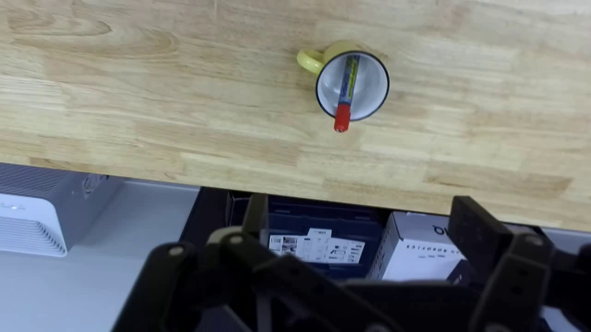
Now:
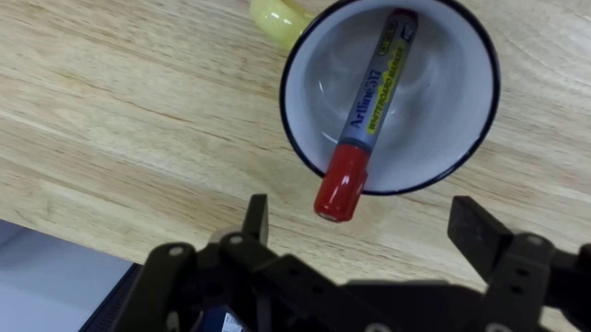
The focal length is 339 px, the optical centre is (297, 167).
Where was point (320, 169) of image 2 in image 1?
[333, 115]
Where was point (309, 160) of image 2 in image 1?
[328, 112]
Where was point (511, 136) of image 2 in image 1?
[410, 87]
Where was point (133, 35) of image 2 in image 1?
[232, 71]
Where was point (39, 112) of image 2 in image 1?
[182, 116]
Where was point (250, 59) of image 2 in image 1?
[288, 73]
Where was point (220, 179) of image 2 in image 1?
[278, 133]
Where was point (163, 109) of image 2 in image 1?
[247, 103]
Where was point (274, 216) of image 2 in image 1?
[306, 147]
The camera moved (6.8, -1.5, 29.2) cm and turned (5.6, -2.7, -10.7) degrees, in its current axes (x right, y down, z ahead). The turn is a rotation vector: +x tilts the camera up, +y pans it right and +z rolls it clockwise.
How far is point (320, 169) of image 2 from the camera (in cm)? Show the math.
In image 1: (333, 115)
Lens distortion: small
Without the rotation = (333, 115) rotated by (-5.6, 2.7, 10.7) degrees = (355, 157)
Parallax in x = 355 - 320 = 35 px
Pixels from centre = 355 - 297 = 58 px
Depth = (focal length * move right - pixels from centre * move ahead) / parallax = (339 * 6.8 - 58 * 29.2) / 35 = (2305.2 - 1693.6) / 35 = 611.6 / 35 = 17.5 cm
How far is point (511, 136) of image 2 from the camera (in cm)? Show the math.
In image 1: (410, 87)
Lens distortion: small
Without the rotation = (410, 87) rotated by (-5.6, 2.7, 10.7) degrees = (436, 144)
Parallax in x = 436 - 511 = -75 px
Pixels from centre = 436 - 297 = 139 px
Depth = (focal length * move right - pixels from centre * move ahead) / parallax = (339 * 6.8 - 139 * 29.2) / (-75) = (2305.2 - 4058.8) / (-75) = -1753.6 / (-75) = 23.4 cm
